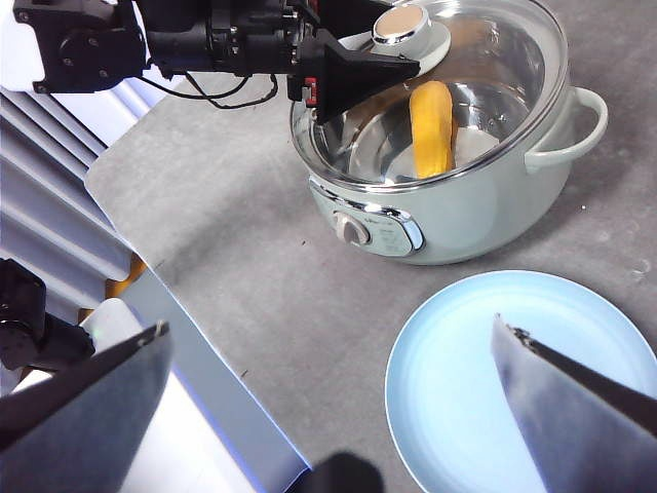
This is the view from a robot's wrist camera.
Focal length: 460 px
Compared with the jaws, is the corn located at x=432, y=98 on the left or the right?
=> Right.
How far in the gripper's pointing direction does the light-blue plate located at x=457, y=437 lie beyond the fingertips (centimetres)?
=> About 17 centimetres.
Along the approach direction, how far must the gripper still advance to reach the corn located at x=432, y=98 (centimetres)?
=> About 36 centimetres.
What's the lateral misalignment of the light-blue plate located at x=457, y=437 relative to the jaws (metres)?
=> Right 0.10 metres.
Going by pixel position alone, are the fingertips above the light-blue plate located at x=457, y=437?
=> Yes.
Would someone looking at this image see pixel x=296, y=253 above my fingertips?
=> Yes.
